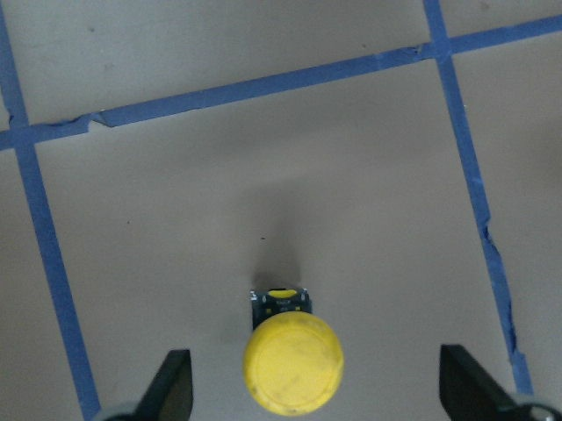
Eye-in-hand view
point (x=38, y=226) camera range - 22 centimeters
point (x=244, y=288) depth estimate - 23 centimeters
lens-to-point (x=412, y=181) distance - 24 centimeters
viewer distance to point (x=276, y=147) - 23 centimeters
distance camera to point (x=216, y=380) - 22 centimeters
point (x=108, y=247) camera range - 22 centimeters
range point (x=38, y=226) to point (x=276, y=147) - 13 centimeters
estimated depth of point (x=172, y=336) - 22 centimeters
